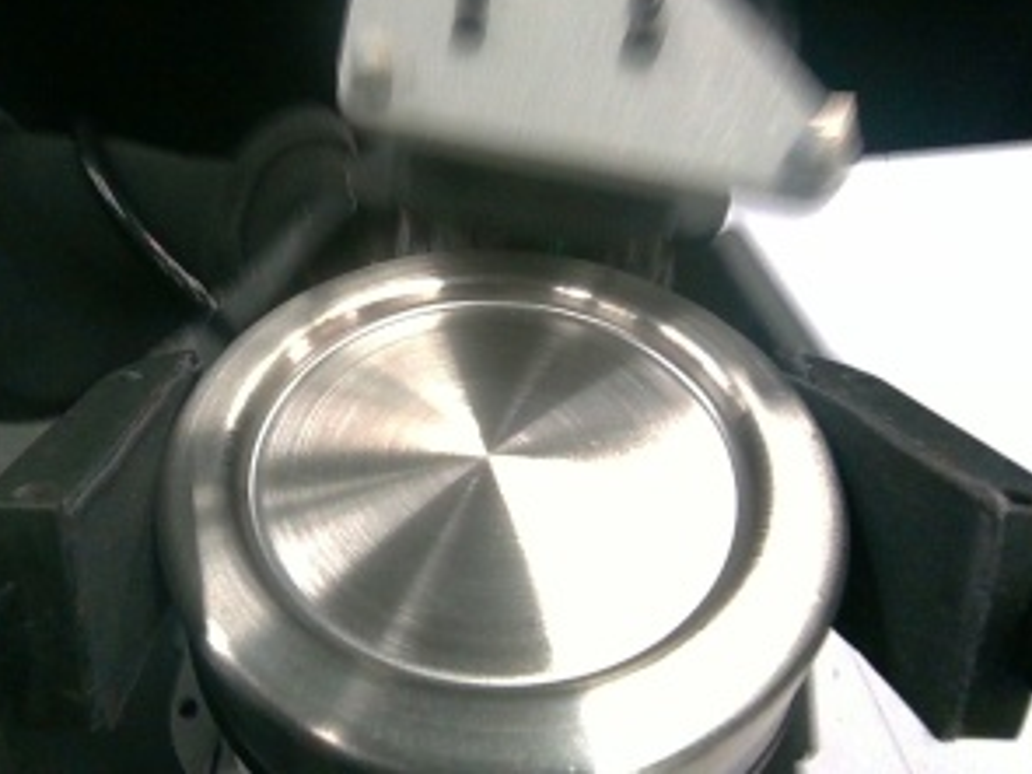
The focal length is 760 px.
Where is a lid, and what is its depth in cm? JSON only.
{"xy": [502, 509], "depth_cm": 7.3}
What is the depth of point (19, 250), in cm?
31.0
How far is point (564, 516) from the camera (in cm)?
7.3
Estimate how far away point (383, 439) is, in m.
0.079
